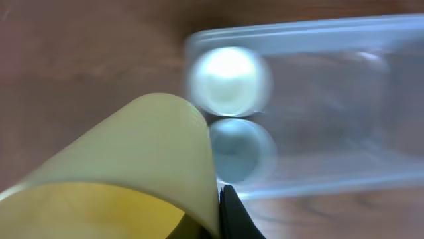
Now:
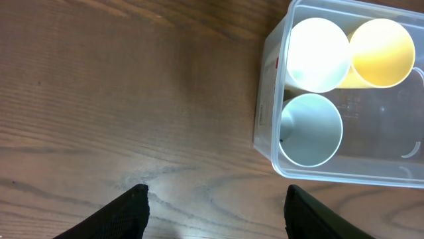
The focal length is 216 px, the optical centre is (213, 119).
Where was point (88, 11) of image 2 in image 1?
[38, 83]
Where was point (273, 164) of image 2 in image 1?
hidden
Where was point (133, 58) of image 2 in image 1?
[84, 113]
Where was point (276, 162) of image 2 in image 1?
hidden
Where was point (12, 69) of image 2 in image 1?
out of view
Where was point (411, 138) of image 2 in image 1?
[367, 119]
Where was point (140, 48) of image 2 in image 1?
[87, 102]
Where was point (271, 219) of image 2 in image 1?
hidden
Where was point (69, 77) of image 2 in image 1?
[38, 141]
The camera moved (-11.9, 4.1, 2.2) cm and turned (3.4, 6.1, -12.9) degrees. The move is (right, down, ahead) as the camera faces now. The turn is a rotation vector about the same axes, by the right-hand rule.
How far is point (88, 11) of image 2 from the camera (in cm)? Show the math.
Match in image 1: (38, 83)
Lens distortion: small
Without the rotation = (38, 83) rotated by (-3.4, -6.1, 12.9) degrees = (12, 49)
Parallax in x = 12 - 88 = -76 px
Pixels from centre = 12 - 213 = -201 px
Depth = (focal length × move right - pixels from centre × move ahead) / parallax = (216 × (-11.9) - (-201) × 2.2) / (-76) = (-2570.4 - (-442.2)) / (-76) = -2128.2 / (-76) = 28.0 cm
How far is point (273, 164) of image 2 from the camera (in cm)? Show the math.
Match in image 1: hidden, so can't triangulate
Estimated depth ≈ 21.2 cm
